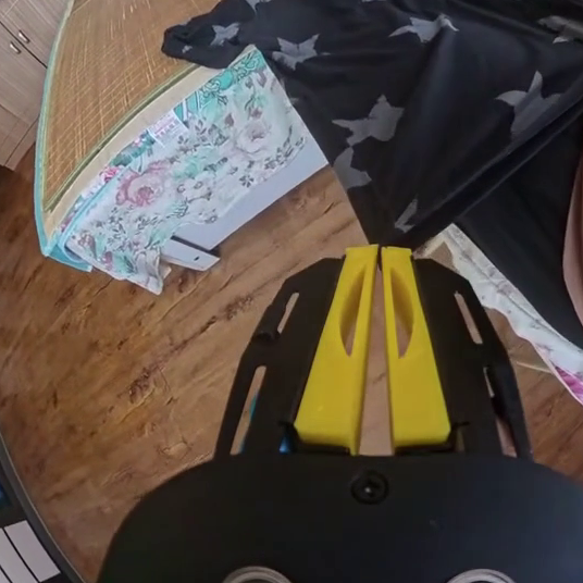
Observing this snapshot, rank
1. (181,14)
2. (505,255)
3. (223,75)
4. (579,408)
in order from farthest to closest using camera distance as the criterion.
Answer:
(579,408) > (181,14) > (223,75) > (505,255)

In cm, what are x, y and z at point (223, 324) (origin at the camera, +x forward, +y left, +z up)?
(144.2, 31.8, -15.4)

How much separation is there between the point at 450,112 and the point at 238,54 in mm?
507

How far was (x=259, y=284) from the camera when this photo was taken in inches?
55.12

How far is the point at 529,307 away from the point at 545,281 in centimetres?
13.3

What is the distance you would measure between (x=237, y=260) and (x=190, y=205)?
560 millimetres

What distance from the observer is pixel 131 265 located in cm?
98.5

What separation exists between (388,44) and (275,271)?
106.1 centimetres

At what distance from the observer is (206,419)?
143.5 centimetres

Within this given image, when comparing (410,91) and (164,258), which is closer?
(410,91)

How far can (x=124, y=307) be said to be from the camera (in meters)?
1.66

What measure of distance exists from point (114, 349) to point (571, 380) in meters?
1.98

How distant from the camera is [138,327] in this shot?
1608 mm

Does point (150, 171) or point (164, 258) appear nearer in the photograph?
point (150, 171)

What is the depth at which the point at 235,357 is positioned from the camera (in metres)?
1.41

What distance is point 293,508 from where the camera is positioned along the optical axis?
5.1cm

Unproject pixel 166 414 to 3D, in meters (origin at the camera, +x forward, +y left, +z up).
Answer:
(1.510, 0.665, -0.633)

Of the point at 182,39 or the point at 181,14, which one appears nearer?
the point at 182,39

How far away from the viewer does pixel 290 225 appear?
54.40 inches

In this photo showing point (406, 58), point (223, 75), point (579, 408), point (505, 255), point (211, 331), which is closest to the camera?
point (505, 255)

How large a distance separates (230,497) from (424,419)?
0.147 ft

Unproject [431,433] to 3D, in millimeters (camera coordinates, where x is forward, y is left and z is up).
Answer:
(60, -29, -33)

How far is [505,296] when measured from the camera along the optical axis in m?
0.43
